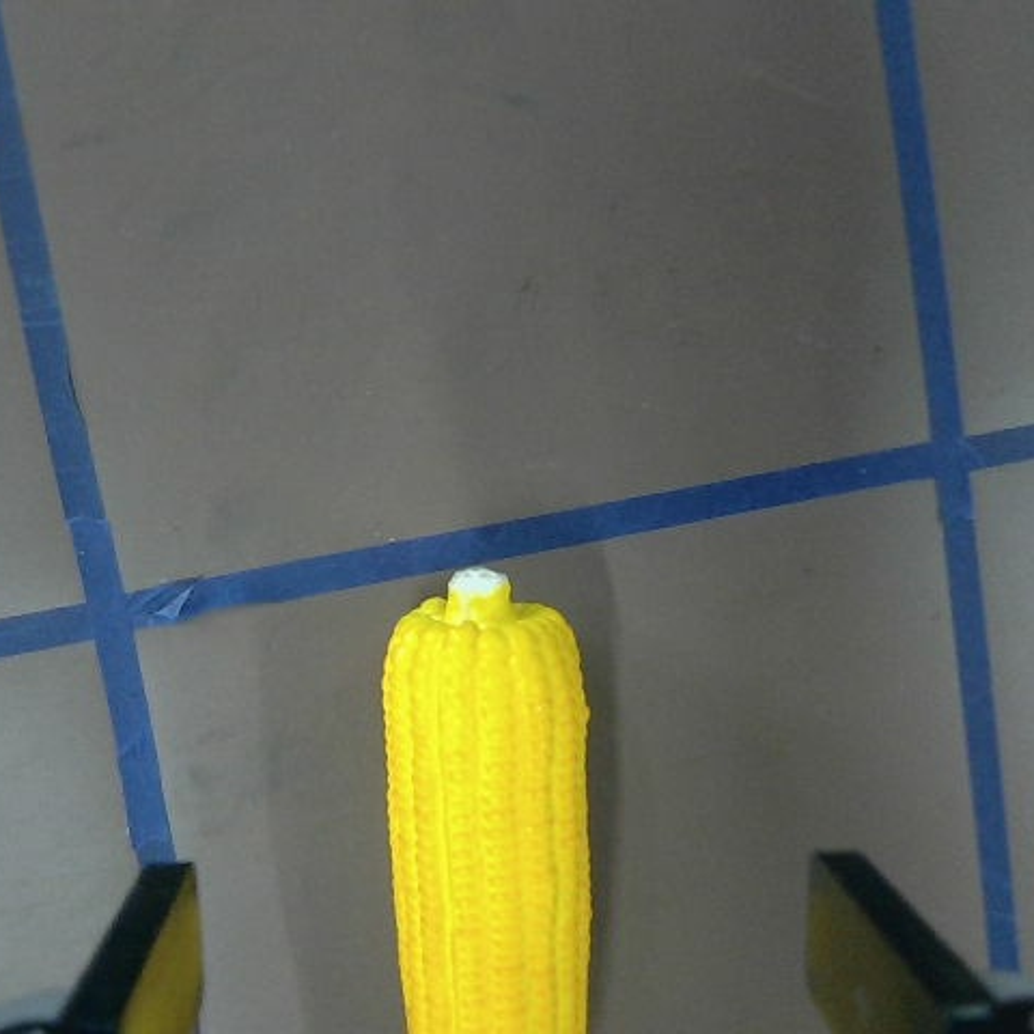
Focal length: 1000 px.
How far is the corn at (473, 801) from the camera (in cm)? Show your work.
Actual span ≈ 4.8 cm
Endpoints: (387, 803), (583, 800)
Span in pixels = √((583 - 387)² + (803 - 800)²) = 196 px
Distance = focal length × actual span / span in pixels = 1000 × 4.8 / 196 = 24.5 cm
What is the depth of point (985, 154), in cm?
27.5
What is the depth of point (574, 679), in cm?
23.4
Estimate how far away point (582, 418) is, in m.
0.269
